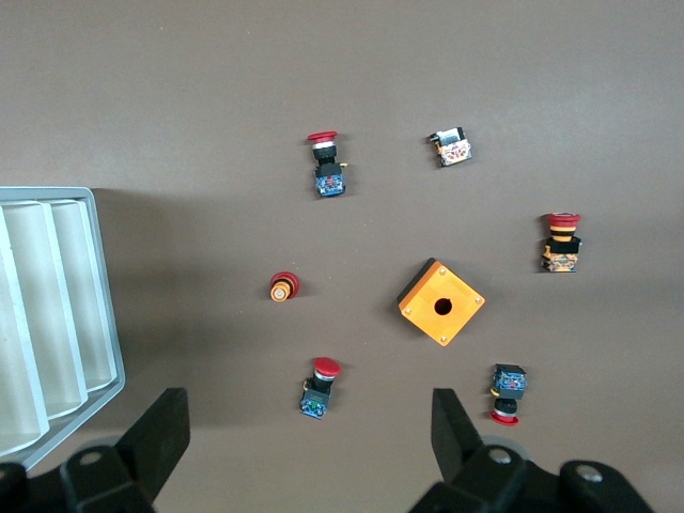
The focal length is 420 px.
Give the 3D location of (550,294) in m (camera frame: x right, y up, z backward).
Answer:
(0.281, -0.045, -0.562)

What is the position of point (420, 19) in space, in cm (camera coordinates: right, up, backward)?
(9.2, 29.5, -50.2)

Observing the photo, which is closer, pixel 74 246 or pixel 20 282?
pixel 20 282

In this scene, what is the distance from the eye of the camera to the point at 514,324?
57.1 cm

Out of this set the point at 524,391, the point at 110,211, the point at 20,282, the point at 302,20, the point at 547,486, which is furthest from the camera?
the point at 524,391

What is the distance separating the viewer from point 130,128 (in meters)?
0.53

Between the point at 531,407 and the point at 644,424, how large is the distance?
16.8cm

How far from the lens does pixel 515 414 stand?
595mm

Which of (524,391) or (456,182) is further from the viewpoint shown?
(524,391)

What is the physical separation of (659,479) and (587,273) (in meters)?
0.34

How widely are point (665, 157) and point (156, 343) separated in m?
0.72

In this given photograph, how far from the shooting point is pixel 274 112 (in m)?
0.53

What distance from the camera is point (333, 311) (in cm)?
57.1

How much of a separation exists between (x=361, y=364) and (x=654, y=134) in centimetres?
48.6

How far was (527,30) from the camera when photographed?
50.3cm

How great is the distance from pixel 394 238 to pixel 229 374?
0.30 m

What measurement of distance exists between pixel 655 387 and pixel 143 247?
0.74m

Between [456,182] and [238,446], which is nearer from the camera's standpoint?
[456,182]

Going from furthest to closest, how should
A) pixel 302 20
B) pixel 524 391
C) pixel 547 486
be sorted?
pixel 524 391, pixel 302 20, pixel 547 486

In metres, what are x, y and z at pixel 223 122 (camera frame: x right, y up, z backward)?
(-0.155, 0.177, -0.528)

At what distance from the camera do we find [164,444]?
0.13m

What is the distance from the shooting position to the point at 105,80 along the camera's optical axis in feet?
1.71

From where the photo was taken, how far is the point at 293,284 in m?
0.55
